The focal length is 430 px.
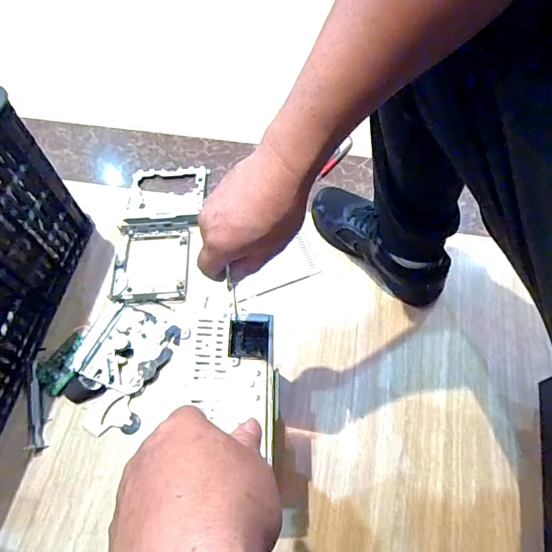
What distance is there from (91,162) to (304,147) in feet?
2.332

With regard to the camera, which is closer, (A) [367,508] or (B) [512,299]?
(A) [367,508]

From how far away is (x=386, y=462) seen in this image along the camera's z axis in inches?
23.04

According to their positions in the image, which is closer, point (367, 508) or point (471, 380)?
point (367, 508)

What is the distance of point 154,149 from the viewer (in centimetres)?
87.3

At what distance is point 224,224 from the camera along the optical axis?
1.082 feet

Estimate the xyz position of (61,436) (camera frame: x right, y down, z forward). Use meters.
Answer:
(-0.314, 0.234, 0.624)

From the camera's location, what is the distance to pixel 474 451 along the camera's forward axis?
589 mm

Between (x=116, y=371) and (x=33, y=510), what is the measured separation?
0.206m

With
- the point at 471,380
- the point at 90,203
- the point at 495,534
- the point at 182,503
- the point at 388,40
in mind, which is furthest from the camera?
the point at 90,203

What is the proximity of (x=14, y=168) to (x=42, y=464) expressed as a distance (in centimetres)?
42.0

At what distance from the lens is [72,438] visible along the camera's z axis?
0.621 m

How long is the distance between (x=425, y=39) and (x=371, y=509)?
1.766 feet

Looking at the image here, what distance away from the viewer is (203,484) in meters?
0.168

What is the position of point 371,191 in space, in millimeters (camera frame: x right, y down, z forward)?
(181, -161, 811)

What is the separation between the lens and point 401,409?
615mm

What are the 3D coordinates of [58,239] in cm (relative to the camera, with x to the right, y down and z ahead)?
(-36.1, -6.1, 70.8)

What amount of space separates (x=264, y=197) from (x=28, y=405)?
1.825ft

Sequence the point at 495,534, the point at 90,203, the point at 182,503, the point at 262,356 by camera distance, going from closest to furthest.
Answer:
1. the point at 182,503
2. the point at 262,356
3. the point at 495,534
4. the point at 90,203

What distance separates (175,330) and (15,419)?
0.873 ft

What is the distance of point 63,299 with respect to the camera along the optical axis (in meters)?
0.732

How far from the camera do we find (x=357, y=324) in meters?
0.681

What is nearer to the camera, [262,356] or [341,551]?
[262,356]
